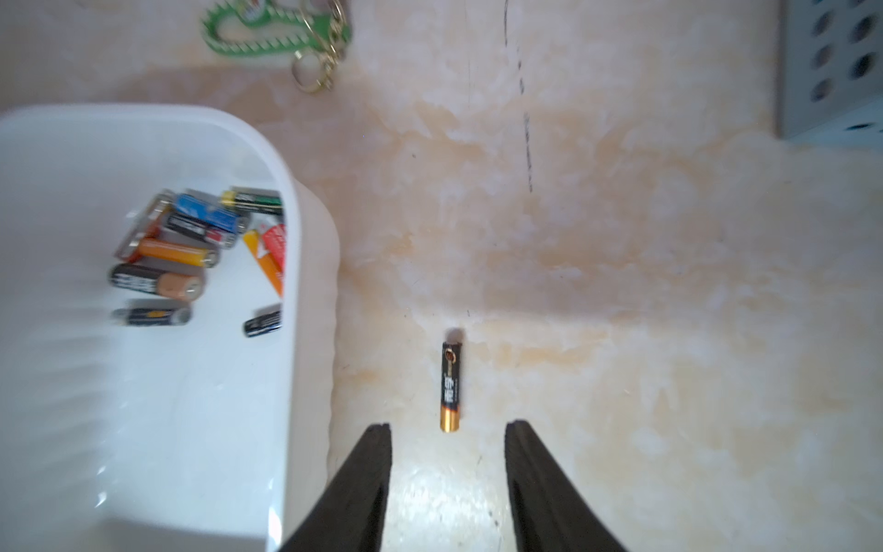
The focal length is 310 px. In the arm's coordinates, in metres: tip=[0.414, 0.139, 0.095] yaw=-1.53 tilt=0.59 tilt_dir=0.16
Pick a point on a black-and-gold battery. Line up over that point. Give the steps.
Black-and-gold battery: at (449, 347)
Going straight down, the gripper lands at: (456, 391)
Gap right in the image: about -0.004 m
Gap up in the image: about 0.021 m
Image right, in the arm's axes = (cos(yaw), sin(yaw)) = (cos(-1.53), sin(-1.53)) = (0.041, -0.999)
Image up, in the arm's axes = (-sin(yaw), cos(yaw)) = (0.999, 0.041)
Move = gap right * image right + gap up * image up = -0.004 * (0.041, -0.999) + 0.021 * (0.999, 0.041) = (0.021, 0.005) m
New position = tip + move = (0.414, 0.139) + (0.021, 0.005) = (0.435, 0.144) m
Length of the move = sqrt(0.021^2 + 0.005^2) = 0.022 m
Lined up to begin with (within 0.02 m)? 0.022 >= 0.02, so no
